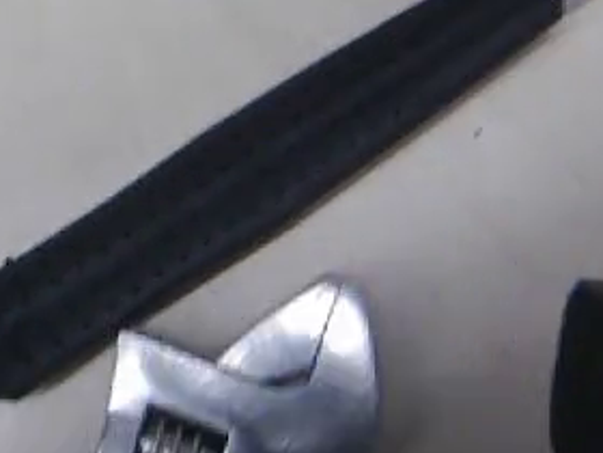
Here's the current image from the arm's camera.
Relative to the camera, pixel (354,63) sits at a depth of 21.1 centimeters.
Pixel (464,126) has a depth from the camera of 21.9 centimeters.
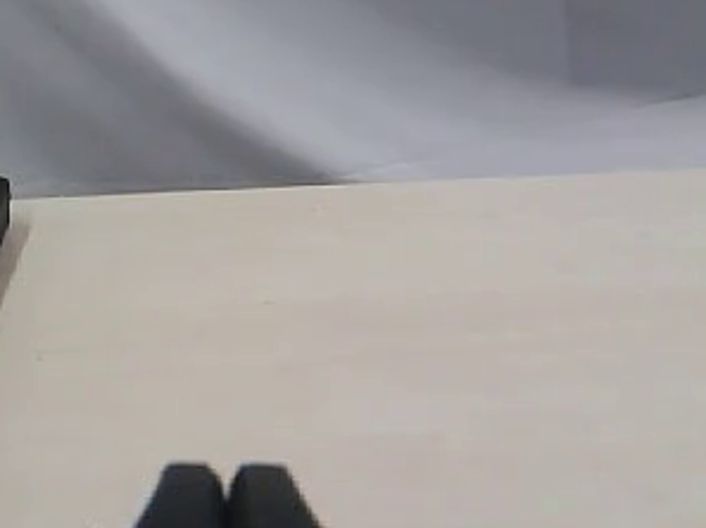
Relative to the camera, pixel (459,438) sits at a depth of 48.5 centimeters.
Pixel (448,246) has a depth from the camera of 64.0 centimeters.
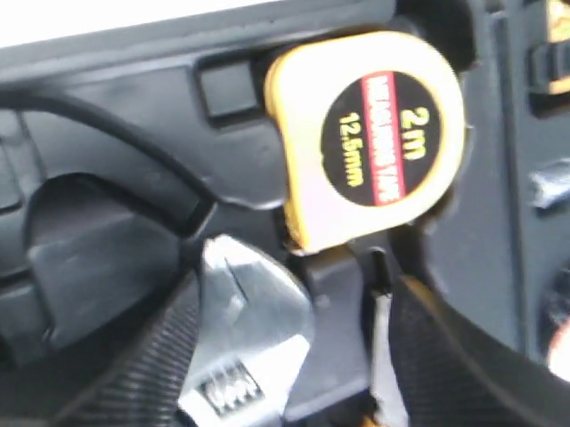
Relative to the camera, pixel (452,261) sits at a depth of 16.2 centimeters.
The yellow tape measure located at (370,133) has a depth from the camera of 13.6 centimeters.
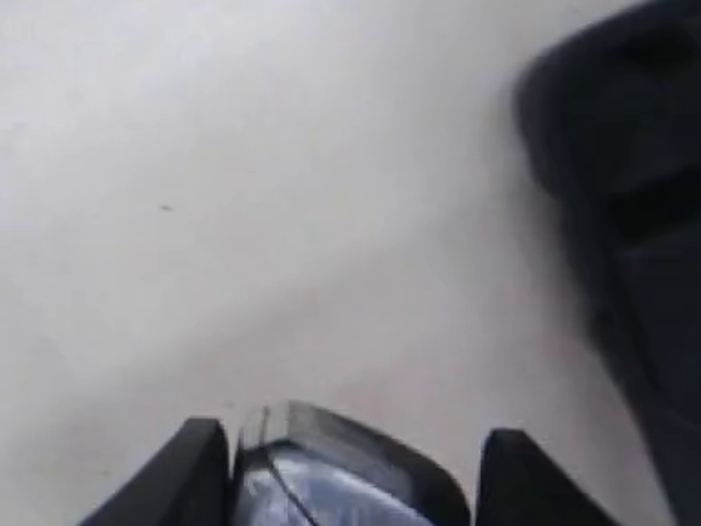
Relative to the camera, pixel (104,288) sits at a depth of 18.9 centimeters.
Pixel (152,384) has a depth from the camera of 19.5 centimeters.
